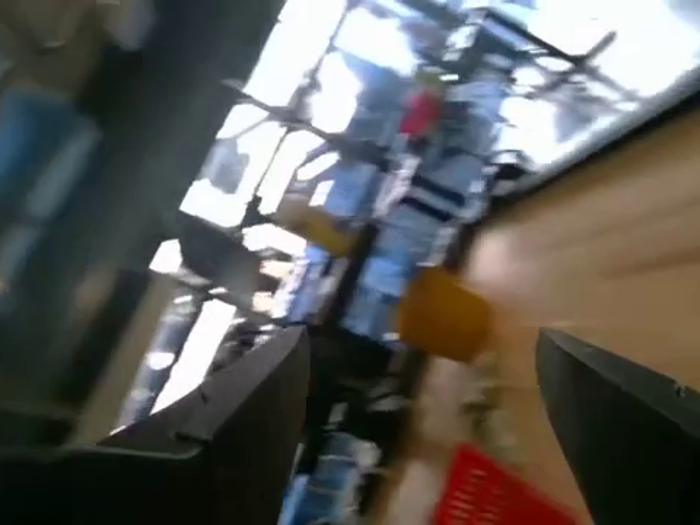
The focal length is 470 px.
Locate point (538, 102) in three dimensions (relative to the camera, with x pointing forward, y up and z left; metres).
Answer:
(2.864, 0.993, -1.175)

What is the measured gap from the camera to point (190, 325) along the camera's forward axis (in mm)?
2972

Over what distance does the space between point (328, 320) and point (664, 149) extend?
101.5 centimetres

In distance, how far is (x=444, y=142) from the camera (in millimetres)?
3161

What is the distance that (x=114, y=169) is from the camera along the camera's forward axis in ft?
9.716

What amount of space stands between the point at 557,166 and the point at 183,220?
40.70 inches

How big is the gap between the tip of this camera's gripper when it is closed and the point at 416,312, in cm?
47.4

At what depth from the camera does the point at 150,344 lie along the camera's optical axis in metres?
2.920

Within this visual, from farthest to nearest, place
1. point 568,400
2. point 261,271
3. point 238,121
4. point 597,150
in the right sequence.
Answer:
1. point 238,121
2. point 261,271
3. point 597,150
4. point 568,400

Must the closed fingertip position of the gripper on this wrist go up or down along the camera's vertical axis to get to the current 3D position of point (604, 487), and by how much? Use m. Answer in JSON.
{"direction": "down", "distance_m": 0.019}

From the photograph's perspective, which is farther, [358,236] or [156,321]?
[156,321]

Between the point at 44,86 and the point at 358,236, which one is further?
the point at 44,86

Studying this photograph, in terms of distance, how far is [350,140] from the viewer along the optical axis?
131.39 inches

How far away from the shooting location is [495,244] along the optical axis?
64.8 cm

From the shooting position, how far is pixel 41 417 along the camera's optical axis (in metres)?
2.741

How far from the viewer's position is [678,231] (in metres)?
0.311

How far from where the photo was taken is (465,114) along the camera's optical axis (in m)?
3.179

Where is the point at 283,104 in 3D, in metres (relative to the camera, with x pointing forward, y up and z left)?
(3.288, 1.085, 0.449)

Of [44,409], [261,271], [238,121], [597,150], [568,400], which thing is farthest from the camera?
[238,121]

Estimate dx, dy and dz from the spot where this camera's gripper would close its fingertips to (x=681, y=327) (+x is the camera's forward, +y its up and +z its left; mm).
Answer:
(167, -21, -185)

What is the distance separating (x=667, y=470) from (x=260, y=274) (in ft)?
4.202

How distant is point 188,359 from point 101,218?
0.992 meters

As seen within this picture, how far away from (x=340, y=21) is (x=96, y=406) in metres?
2.945

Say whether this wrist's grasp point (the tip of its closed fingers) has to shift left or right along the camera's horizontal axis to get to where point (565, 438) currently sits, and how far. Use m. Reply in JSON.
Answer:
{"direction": "right", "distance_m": 0.024}

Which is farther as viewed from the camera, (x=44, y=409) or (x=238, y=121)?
(x=238, y=121)

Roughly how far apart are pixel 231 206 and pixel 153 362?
3.590ft

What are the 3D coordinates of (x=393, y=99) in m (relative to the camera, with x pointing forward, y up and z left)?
(3.372, 1.161, -0.312)
